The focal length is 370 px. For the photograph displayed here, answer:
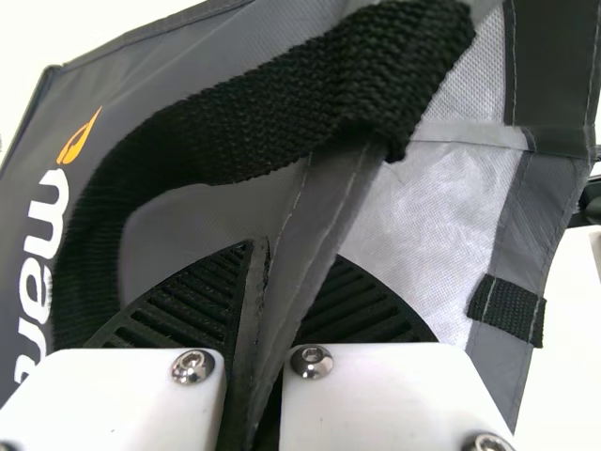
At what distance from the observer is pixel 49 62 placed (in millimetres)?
410

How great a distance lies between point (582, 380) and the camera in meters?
0.496

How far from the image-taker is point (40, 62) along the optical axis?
0.407 metres

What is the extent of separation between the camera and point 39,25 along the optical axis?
1.360 ft

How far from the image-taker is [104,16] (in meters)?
0.442

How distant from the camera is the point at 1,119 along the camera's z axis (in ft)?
1.280

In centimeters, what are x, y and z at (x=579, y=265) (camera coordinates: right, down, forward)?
(35.6, 5.2, 46.6)

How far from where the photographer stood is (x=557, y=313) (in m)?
0.498

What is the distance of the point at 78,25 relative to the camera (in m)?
0.431

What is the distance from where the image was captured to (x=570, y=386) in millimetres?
503
